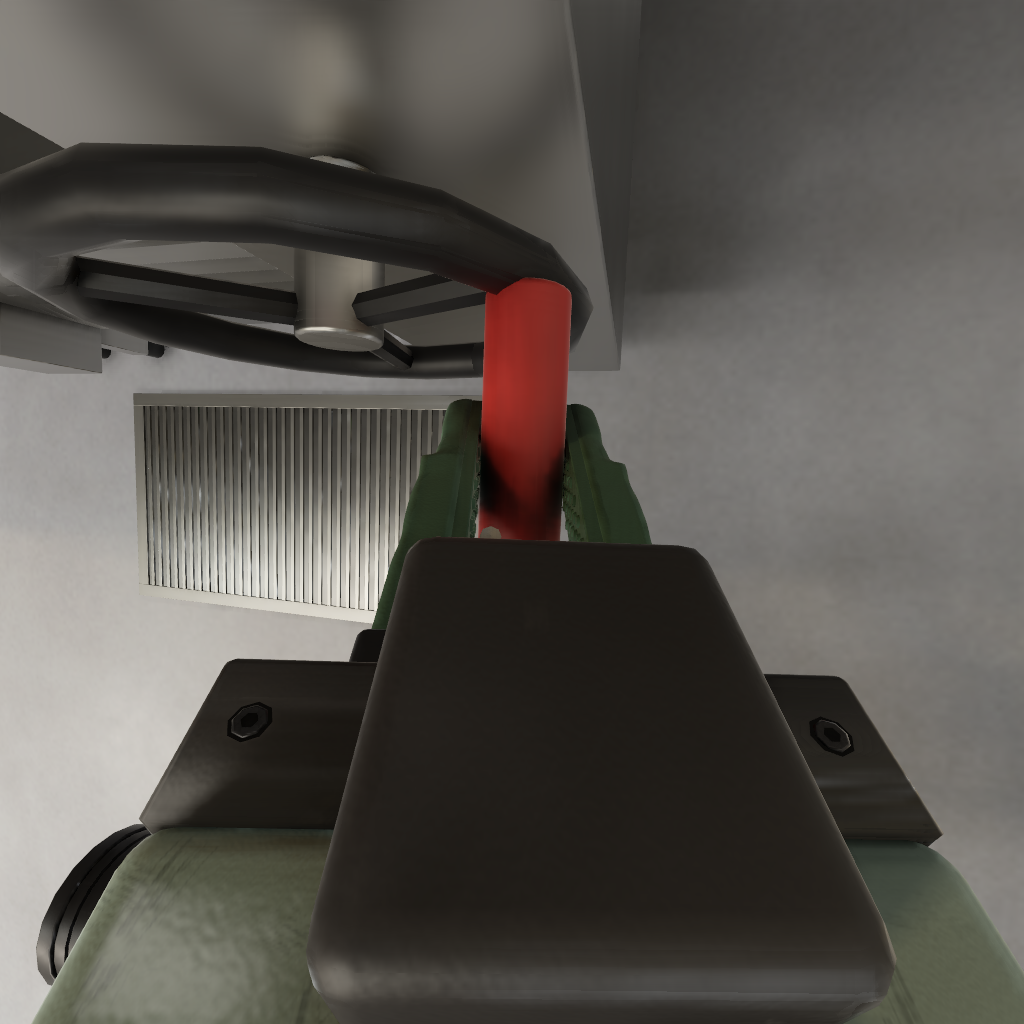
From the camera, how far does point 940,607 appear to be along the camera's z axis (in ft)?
1.910

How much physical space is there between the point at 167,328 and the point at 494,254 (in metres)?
0.160

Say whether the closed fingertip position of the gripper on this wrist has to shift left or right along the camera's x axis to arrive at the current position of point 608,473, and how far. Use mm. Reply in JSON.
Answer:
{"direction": "right", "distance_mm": 22}

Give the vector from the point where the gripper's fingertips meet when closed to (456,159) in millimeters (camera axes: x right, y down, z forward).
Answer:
(-22, -92, 5)

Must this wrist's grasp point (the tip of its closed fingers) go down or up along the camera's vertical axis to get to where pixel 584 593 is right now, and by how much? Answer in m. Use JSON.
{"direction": "down", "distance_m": 0.036}

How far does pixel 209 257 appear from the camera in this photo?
1.341 ft

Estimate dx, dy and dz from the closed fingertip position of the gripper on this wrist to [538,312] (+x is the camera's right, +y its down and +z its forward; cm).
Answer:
(0.4, -2.2, -3.8)

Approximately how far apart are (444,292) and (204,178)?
0.067m

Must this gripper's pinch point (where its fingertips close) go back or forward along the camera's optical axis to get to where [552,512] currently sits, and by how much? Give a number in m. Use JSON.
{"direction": "back", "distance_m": 0.029}

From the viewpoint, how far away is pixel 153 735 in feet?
2.892

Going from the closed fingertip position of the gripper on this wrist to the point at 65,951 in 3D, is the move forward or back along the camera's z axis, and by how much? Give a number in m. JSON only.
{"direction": "forward", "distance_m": 0.208}

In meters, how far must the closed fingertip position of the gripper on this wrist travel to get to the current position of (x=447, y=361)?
0.108

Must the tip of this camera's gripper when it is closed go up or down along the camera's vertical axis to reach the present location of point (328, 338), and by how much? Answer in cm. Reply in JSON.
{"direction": "up", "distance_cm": 3.4}

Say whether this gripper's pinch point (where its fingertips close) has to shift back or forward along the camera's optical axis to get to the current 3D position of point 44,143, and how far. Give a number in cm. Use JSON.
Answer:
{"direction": "forward", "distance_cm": 17.1}

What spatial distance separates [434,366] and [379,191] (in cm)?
15.7

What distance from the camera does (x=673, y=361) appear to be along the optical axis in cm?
62.9

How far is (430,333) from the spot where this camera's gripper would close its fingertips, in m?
0.274

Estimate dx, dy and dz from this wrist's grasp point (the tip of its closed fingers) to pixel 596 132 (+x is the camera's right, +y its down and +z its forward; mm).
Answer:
(28, -107, 13)

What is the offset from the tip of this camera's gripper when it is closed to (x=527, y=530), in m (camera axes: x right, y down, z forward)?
(0.002, 0.034, -0.033)

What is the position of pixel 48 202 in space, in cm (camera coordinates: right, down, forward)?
(-9.5, -6.3, 10.2)
